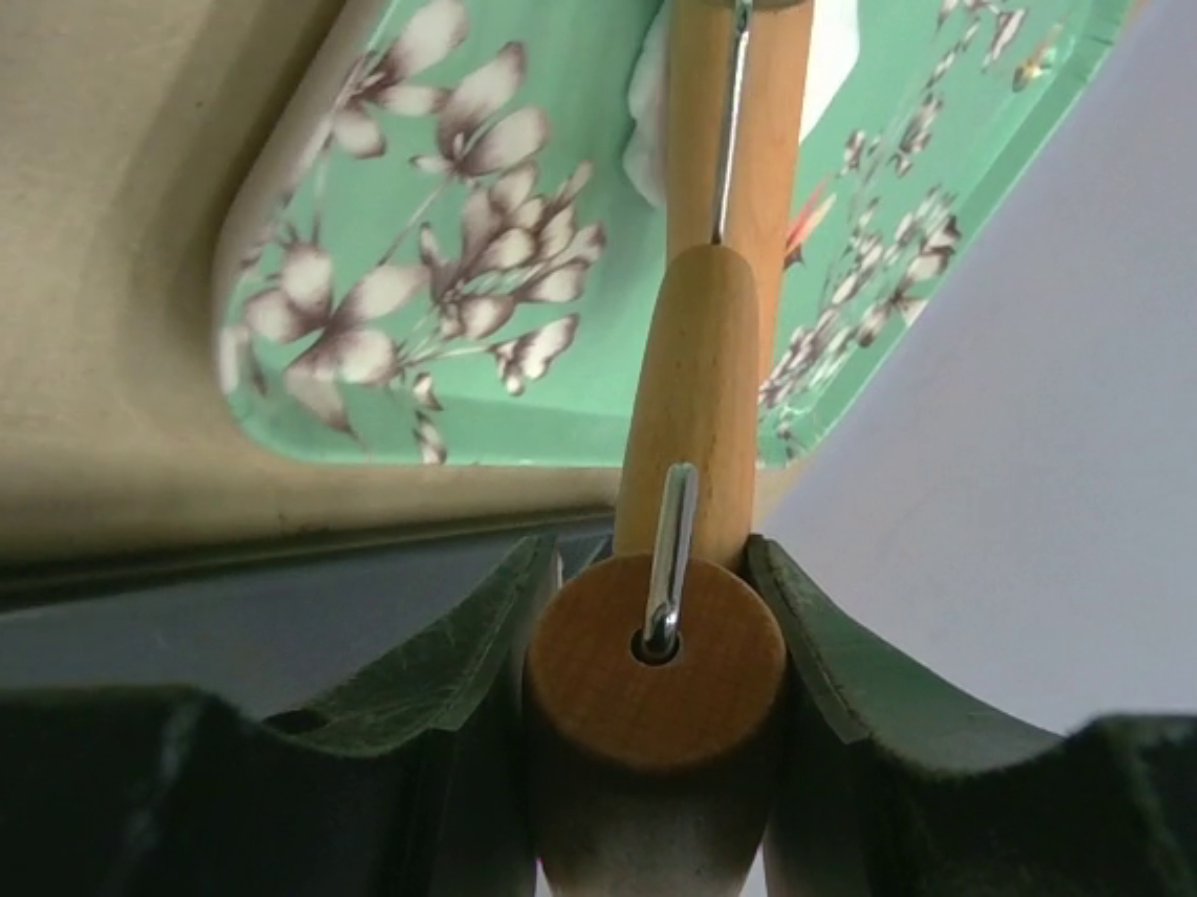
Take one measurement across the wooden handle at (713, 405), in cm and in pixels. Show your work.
Physical size ≈ 2.3 cm
Edge pixels: (637, 396), (756, 411)
Size in pixels = √((756 − 637)² + (411 − 396)²) = 120 px
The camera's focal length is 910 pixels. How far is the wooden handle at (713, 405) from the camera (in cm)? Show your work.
Distance = focal length × physical size ÷ size in pixels = 910 × 2.3 ÷ 120 = 17.4 cm
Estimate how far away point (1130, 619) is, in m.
0.60
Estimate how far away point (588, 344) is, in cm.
28.3
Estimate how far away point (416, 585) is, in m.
0.25
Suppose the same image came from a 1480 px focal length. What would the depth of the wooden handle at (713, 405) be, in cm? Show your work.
Distance = focal length × physical size ÷ size in pixels = 1480 × 2.3 ÷ 120 = 28.4 cm
